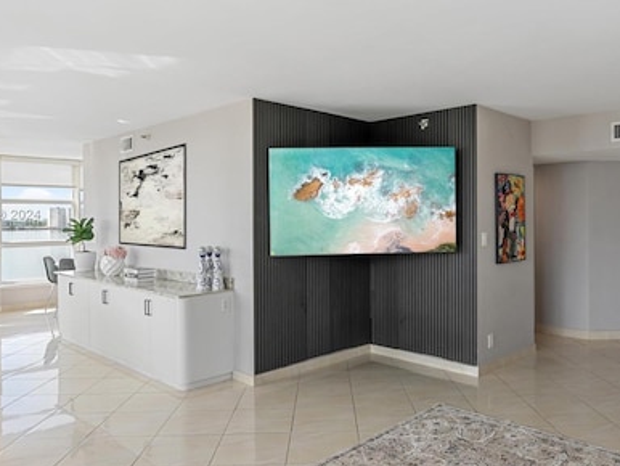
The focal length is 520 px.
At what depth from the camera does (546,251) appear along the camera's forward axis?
609cm

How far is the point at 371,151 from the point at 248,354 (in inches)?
79.4

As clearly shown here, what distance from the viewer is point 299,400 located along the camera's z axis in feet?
13.5

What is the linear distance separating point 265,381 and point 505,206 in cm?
269

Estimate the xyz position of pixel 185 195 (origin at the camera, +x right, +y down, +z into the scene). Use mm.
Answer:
(-1185, -371, 5150)

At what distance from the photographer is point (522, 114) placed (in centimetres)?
481

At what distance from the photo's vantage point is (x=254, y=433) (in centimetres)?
352

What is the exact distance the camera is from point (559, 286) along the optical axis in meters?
5.98

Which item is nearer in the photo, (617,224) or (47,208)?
(617,224)

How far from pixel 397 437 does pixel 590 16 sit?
265cm

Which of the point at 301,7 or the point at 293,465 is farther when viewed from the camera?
the point at 293,465

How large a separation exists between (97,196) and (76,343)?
181 cm

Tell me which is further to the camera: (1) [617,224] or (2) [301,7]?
(1) [617,224]

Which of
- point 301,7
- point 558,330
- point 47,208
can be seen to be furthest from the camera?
point 47,208

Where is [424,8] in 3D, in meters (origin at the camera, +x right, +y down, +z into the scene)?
(0.55, -1.07, 2.42)

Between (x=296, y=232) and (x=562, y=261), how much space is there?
11.2 feet

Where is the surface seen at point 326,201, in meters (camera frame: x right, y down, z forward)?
(0.16, -0.27, 4.47)

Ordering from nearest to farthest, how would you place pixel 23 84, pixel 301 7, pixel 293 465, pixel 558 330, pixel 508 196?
pixel 301 7, pixel 293 465, pixel 23 84, pixel 508 196, pixel 558 330

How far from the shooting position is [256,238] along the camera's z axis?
442cm

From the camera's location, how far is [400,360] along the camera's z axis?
16.9ft

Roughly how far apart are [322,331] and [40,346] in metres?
3.28

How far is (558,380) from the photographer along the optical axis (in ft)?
14.5

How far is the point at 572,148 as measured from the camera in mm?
4824
